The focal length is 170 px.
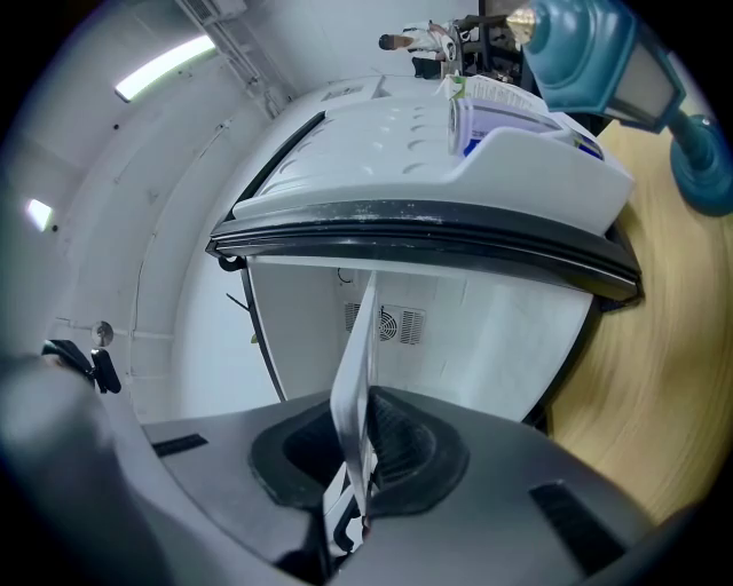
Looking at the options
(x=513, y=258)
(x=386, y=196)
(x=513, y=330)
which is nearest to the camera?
(x=513, y=258)

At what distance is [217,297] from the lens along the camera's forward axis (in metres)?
1.03

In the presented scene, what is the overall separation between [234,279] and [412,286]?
121.2 centimetres

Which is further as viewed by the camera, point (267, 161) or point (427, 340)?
point (427, 340)

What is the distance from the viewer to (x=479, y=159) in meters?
0.07

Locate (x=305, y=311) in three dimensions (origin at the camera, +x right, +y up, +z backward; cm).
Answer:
(-12.6, -2.0, -33.8)

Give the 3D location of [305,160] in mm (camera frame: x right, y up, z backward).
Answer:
(-83, 189, -187)

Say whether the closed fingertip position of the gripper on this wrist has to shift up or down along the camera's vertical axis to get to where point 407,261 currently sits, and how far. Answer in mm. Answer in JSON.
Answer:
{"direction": "up", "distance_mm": 81}

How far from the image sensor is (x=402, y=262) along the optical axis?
12.1cm

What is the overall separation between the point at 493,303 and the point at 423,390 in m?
0.29

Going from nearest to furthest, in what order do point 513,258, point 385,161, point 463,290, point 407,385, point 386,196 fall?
1. point 513,258
2. point 386,196
3. point 385,161
4. point 463,290
5. point 407,385

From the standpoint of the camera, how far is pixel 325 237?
11.7 cm

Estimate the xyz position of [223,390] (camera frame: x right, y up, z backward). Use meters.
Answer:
(-0.929, -0.574, -0.860)

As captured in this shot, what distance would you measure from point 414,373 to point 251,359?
2.922 feet

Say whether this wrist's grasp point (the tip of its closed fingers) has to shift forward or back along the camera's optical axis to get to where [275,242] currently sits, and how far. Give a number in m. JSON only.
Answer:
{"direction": "forward", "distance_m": 0.028}

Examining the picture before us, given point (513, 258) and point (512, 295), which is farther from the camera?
point (512, 295)

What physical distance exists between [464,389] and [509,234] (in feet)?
1.45

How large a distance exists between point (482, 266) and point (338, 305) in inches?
14.85

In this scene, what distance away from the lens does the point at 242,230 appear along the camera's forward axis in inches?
5.58

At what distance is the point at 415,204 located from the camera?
9.5cm

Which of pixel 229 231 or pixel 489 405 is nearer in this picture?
pixel 229 231

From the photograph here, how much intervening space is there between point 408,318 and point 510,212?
0.33 m

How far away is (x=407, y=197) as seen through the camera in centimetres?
10.1

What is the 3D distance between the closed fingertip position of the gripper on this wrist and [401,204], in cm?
11.7

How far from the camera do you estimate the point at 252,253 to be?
16.4 centimetres

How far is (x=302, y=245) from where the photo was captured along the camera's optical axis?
12.8cm

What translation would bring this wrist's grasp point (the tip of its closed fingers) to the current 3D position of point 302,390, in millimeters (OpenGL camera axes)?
(-143, -153, -259)
